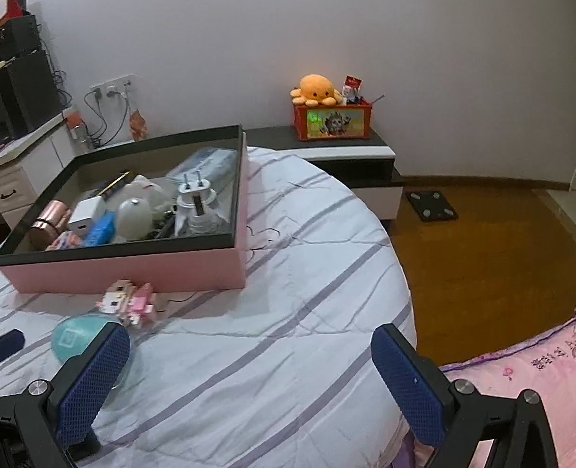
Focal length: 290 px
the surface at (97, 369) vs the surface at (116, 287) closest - the surface at (97, 369)
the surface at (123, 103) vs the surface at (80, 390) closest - the surface at (80, 390)
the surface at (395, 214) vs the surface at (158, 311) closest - the surface at (158, 311)
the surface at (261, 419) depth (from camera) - 0.155 metres
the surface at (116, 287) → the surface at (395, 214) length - 1.282 metres
